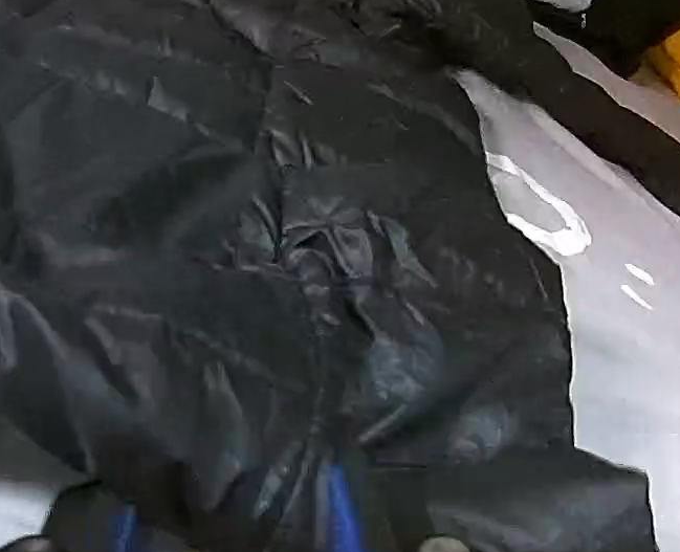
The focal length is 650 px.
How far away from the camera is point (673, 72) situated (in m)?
0.71

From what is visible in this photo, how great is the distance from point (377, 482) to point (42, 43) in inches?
7.07

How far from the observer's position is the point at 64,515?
9.0cm

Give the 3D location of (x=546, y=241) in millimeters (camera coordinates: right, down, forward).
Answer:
(92, -15, 275)

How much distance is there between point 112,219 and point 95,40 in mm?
98

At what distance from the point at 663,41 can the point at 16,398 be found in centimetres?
86.6

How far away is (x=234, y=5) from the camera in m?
0.28

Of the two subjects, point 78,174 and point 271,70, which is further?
point 271,70

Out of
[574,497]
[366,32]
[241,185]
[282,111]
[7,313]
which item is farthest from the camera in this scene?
[366,32]

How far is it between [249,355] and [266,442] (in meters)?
0.02

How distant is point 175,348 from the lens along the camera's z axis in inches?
4.62

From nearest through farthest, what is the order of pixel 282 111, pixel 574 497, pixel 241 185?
pixel 574 497 → pixel 241 185 → pixel 282 111

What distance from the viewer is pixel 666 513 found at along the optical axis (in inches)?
7.61

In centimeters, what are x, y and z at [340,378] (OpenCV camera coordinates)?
(0.0, 2.2, 13.6)

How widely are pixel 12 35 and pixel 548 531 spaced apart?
0.720ft

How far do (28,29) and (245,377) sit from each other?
0.16 meters

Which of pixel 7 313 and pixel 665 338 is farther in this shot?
pixel 665 338

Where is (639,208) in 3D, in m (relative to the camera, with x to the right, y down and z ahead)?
(0.183, -0.039, 0.359)

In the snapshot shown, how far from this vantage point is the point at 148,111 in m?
0.19

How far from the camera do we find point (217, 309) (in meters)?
0.13

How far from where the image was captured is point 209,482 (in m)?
0.11

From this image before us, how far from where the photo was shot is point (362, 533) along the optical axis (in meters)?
0.09

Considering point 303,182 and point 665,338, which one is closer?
point 303,182
